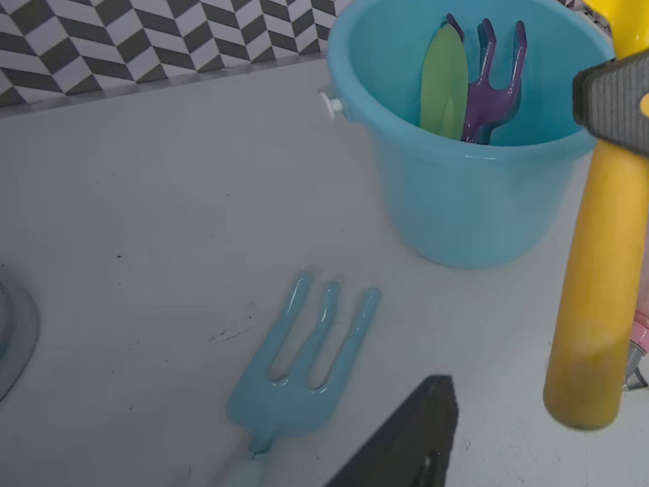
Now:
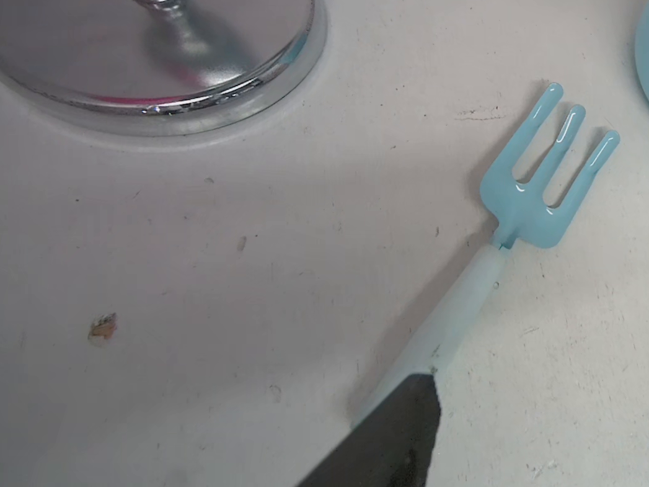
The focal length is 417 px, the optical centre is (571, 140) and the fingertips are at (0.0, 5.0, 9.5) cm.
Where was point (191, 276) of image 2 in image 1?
out of view
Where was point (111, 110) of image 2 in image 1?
out of view
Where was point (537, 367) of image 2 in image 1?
out of view
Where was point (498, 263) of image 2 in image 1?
[253, 474]
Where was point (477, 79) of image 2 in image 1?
[227, 299]
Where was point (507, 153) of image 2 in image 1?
[261, 358]
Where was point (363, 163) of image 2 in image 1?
[94, 440]
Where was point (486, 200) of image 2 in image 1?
[239, 414]
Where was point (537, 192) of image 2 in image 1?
[301, 380]
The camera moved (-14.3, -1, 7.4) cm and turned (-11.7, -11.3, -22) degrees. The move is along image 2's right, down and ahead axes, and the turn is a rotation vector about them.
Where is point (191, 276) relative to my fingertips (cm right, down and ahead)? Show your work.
Match in image 1: out of view, so can't triangulate
Estimated depth ≈ 20.6 cm
Right of the camera ≈ -19.0 cm
Down from the camera ≈ 6.3 cm
Offset = (right, down, depth) - fingertips = (-19.0, 6.3, 20.6) - (0.0, 5.0, 9.5) = (-19.0, 1.3, 11.1) cm
Between the fingers? no
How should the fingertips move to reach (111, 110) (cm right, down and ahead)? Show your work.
Match in image 1: out of view, so can't triangulate
Estimated depth ≈ 20.7 cm
Right of the camera ≈ -23.0 cm
Down from the camera ≈ -1.5 cm
Offset = (right, down, depth) - fingertips = (-23.0, -1.5, 20.7) - (0.0, 5.0, 9.5) = (-23.0, -6.5, 11.2) cm
Between the fingers? no
